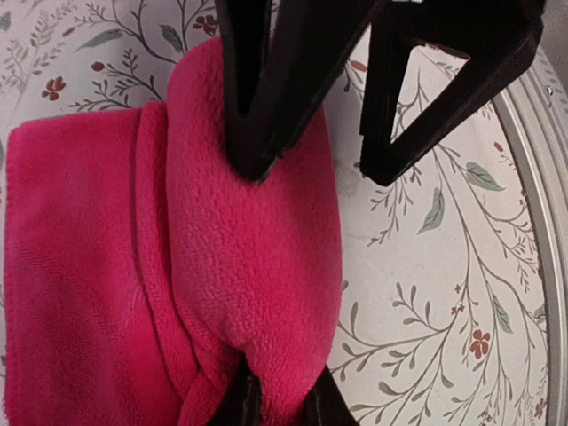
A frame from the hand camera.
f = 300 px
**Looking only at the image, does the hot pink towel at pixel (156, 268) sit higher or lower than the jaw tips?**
higher

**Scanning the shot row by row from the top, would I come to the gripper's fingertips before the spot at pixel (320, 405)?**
yes

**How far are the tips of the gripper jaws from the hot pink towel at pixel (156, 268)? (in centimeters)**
5.5cm

